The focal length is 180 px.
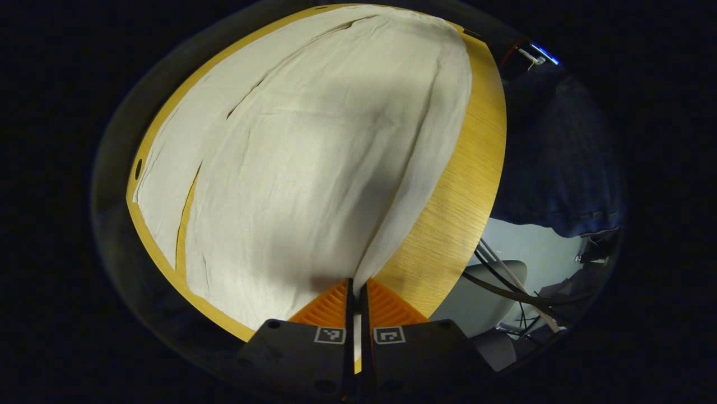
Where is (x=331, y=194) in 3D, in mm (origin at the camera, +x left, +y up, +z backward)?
(20, 9, -131)

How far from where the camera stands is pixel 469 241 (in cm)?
12.7

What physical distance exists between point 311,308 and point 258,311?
10.7 centimetres

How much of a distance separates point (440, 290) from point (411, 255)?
51 mm

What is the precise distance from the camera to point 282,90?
0.130 meters

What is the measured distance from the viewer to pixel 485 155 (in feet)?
0.407

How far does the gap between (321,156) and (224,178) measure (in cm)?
9.9

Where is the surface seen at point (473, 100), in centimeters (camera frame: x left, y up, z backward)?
(-11.6, 11.9, -12.2)

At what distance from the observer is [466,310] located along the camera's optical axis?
465 millimetres

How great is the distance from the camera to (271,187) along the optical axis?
13.2 centimetres

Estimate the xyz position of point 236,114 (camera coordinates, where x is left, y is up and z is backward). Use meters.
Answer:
(0.127, 0.107, -0.131)

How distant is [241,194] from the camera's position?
0.133m

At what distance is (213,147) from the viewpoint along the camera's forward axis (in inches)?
5.26

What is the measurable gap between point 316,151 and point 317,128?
0.023 metres

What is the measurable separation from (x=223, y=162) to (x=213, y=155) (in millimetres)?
23

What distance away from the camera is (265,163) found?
0.431ft

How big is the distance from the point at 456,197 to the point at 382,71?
0.150 metres

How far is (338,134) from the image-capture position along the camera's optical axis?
12.9 centimetres
